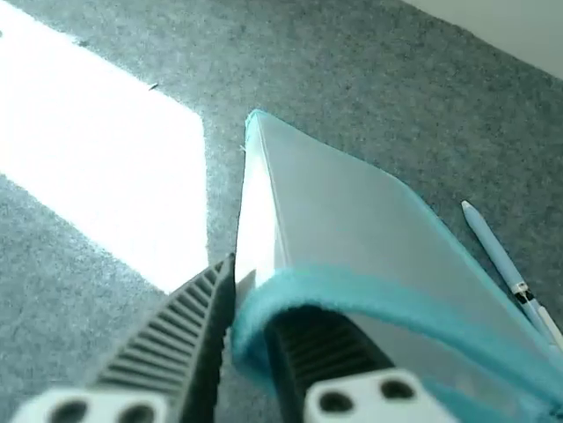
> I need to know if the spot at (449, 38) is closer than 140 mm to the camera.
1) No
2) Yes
1) No
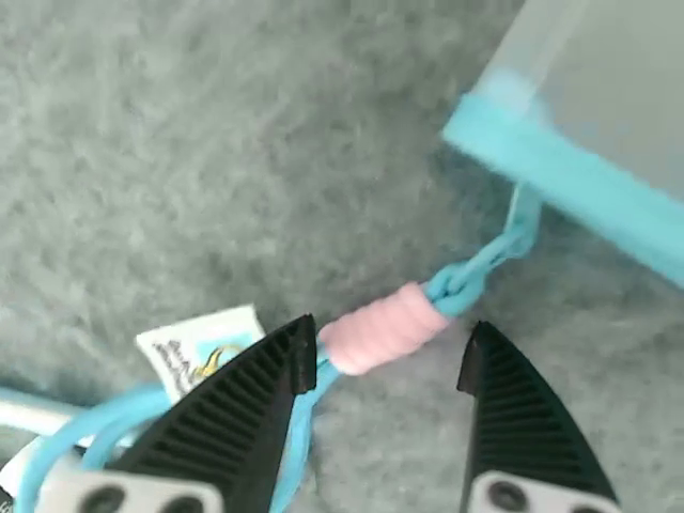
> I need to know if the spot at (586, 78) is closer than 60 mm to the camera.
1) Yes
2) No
2) No
